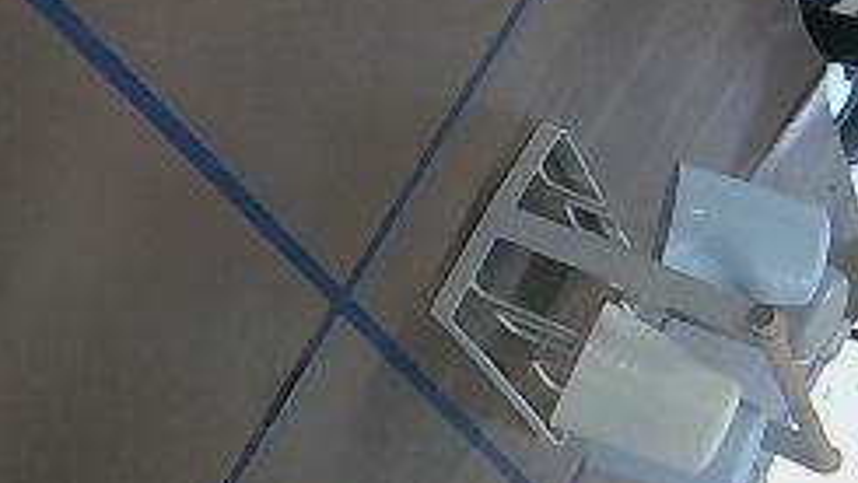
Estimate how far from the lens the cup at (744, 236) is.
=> approx. 34.6 inches
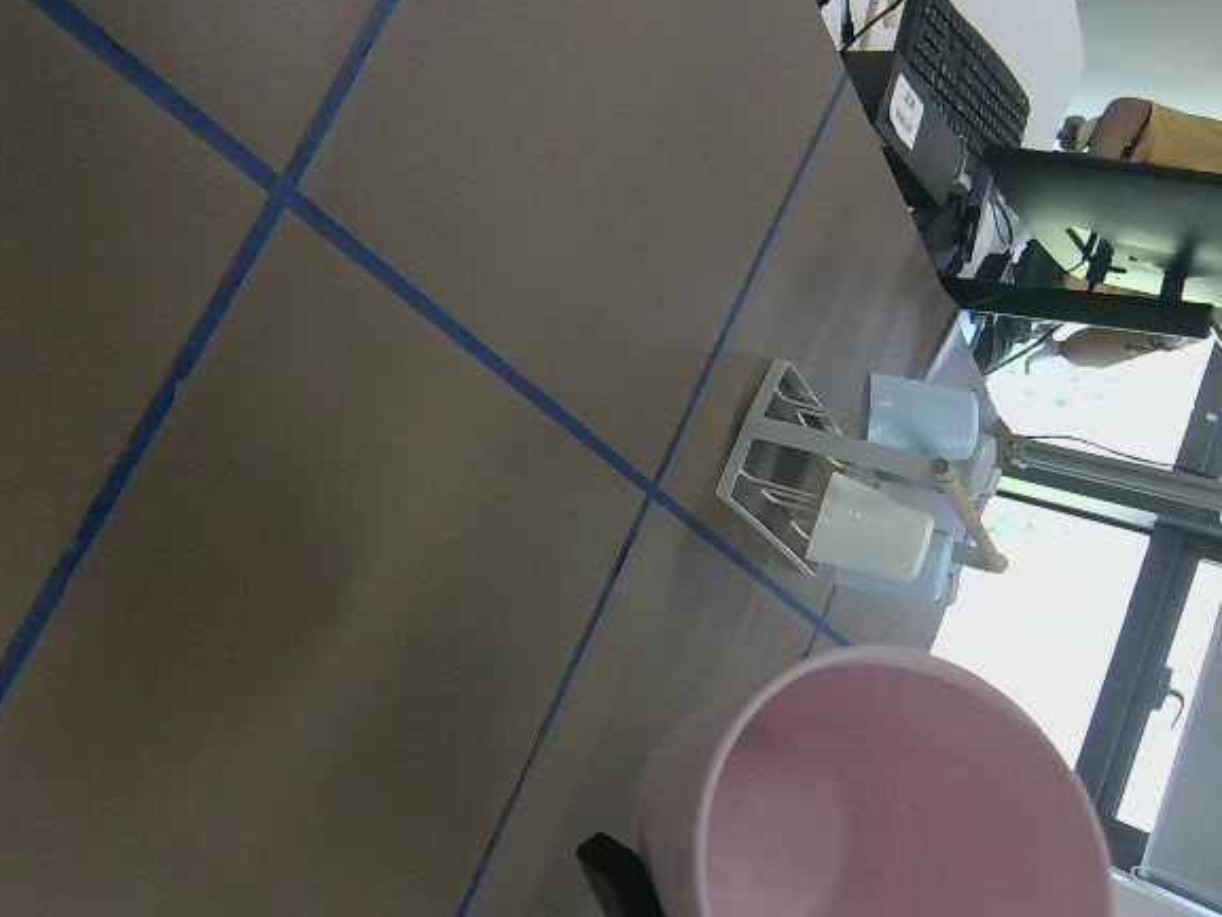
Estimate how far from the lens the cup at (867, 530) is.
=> approx. 30.0 inches
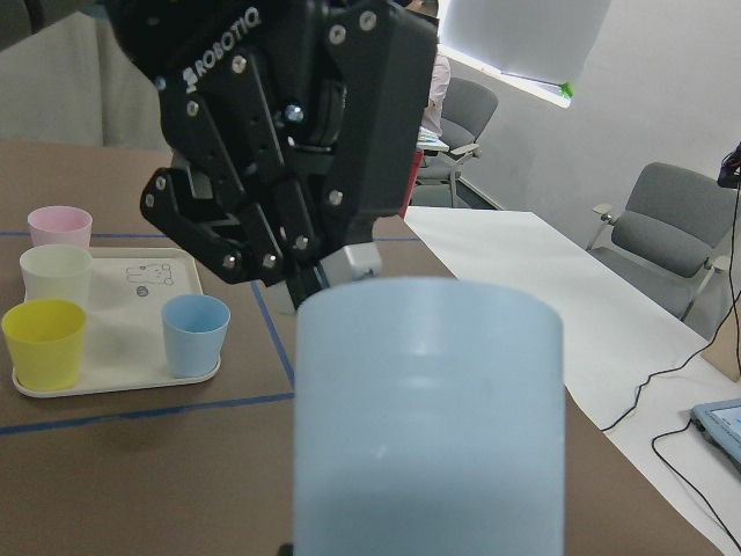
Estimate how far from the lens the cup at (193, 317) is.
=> approx. 25.9 inches
